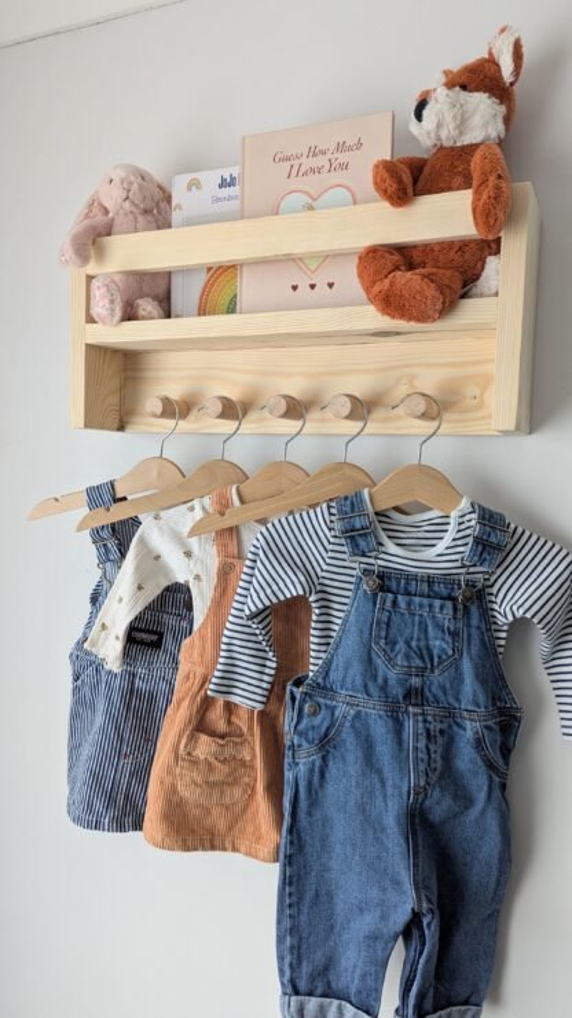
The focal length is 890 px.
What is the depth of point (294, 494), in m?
1.065
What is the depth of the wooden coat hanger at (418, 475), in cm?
101.6
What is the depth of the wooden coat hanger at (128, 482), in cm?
120.7
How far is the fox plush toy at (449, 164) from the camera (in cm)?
98.3
